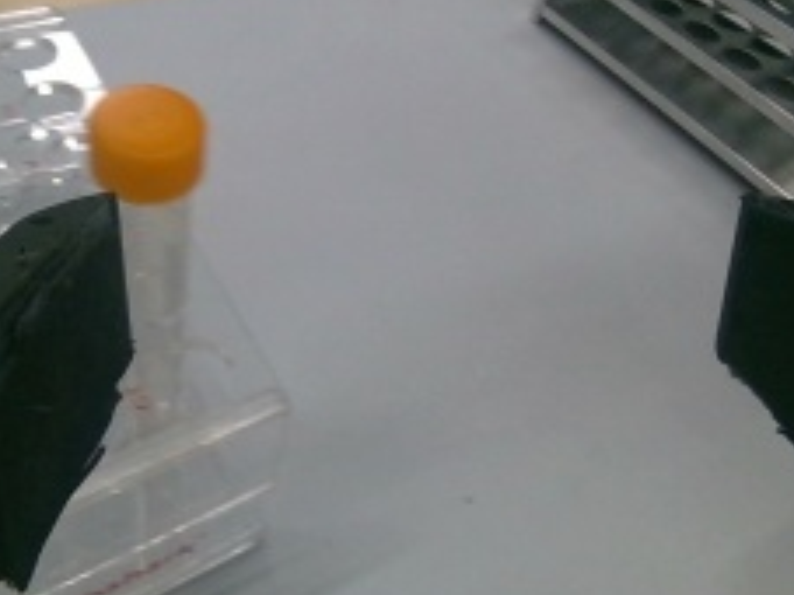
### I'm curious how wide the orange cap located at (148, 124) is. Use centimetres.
1.9

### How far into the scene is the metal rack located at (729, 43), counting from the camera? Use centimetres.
34.7

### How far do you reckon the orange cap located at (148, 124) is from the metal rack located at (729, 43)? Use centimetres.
30.7

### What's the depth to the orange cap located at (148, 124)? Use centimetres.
13.3

